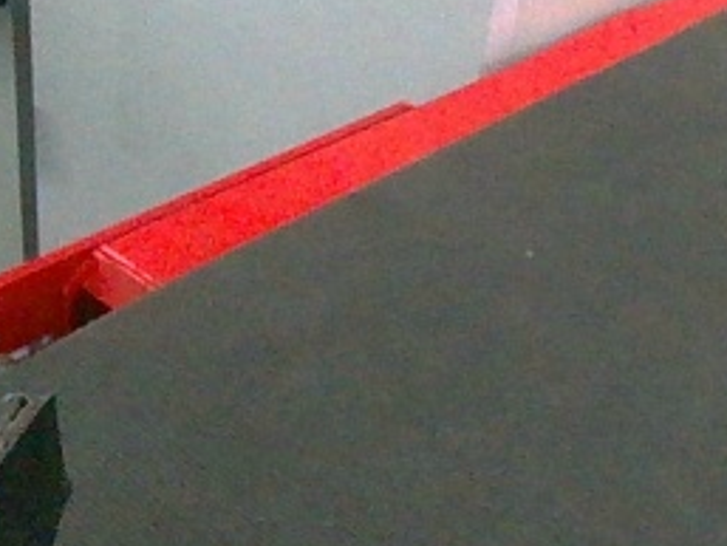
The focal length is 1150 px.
Measured from the camera, the closer of the spot at <182, 318> and the spot at <123, 510> is the spot at <123, 510>.
The spot at <114, 473> lies at a distance from the spot at <428, 374> of about 0.126m.
The camera is separated from the spot at <114, 473> by 0.394m.
The depth at the spot at <462, 117> is 0.646m.
The spot at <123, 510> lies at a distance from the spot at <182, 318> of about 0.103m.
The spot at <428, 374> appears at a camera distance of 0.451m.
The depth of the spot at <397, 123> is 0.631m.
